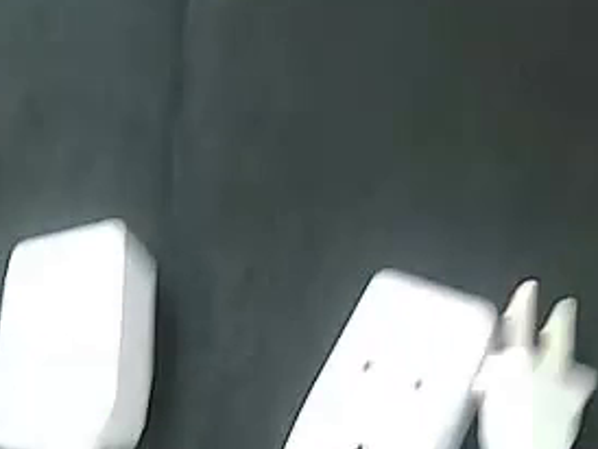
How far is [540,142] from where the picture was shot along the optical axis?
24.5cm

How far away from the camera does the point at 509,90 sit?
25.6 centimetres

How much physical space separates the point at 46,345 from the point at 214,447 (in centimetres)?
4.3

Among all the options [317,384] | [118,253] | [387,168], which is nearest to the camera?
[317,384]

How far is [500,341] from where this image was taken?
0.215 m

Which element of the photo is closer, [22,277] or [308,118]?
[22,277]

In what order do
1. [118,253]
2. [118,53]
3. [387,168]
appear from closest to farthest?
[118,253] → [387,168] → [118,53]

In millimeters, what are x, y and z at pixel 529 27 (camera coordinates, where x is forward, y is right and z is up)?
(265, 61, 53)

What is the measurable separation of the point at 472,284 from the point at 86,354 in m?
0.088

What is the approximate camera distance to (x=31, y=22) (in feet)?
1.026

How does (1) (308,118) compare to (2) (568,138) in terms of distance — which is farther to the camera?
(1) (308,118)

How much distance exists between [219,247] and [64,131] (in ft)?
0.210

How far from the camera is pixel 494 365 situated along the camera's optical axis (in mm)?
198

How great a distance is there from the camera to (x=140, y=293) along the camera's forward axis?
9.27 inches

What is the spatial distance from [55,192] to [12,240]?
0.67 inches

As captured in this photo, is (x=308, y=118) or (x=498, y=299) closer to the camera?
(x=498, y=299)

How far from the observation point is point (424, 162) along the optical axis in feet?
0.820

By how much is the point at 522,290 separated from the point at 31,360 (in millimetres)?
108

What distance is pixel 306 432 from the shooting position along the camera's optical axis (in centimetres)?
19.9

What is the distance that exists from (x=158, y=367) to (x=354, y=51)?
102 mm

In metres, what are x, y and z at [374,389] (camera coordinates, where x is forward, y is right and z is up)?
(0.200, 0.015, -0.034)

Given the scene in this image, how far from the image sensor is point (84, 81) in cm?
29.4

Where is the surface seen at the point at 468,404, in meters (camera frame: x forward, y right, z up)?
(0.200, 0.035, -0.037)
